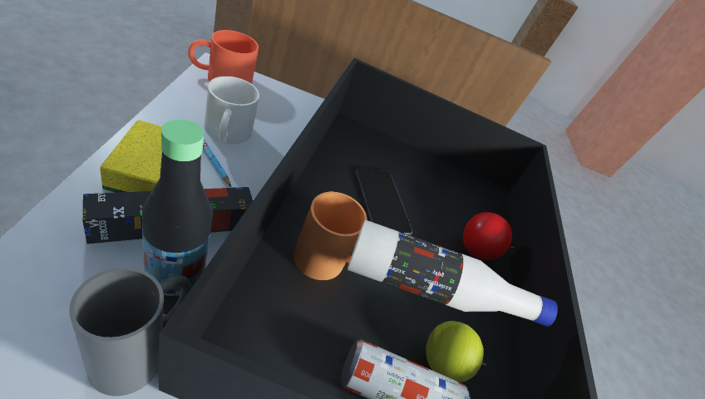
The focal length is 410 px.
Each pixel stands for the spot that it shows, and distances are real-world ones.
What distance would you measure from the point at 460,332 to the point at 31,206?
153.8 centimetres

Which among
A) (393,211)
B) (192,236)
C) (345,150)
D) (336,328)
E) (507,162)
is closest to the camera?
(192,236)

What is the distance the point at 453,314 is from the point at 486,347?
0.059 metres

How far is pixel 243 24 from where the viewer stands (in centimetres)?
204.6

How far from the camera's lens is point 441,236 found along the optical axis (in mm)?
673

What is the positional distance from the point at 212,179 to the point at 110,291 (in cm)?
26.8

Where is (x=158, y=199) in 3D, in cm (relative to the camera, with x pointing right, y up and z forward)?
(-16.2, 0.0, 34.0)

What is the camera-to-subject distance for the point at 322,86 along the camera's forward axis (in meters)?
1.179

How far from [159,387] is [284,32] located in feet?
3.104

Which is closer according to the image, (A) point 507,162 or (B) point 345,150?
(B) point 345,150

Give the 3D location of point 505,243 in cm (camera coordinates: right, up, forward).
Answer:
(23.2, -6.6, 61.8)

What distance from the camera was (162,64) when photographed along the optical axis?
2.193 metres

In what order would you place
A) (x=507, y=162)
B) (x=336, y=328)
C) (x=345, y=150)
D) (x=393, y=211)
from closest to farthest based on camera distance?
(x=336, y=328), (x=393, y=211), (x=345, y=150), (x=507, y=162)

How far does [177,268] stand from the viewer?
38.6 cm

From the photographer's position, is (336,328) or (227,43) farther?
(227,43)

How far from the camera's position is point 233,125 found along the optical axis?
2.100ft

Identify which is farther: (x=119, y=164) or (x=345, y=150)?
(x=345, y=150)

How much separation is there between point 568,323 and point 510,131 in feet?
1.299

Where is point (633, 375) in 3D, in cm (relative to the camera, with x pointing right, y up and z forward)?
(122.2, -76.4, 176.3)

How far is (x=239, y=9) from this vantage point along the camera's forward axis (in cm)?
200.0

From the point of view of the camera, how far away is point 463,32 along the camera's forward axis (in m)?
1.020

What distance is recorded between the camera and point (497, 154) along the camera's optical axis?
2.620 feet

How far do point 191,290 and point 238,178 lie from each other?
0.297 m
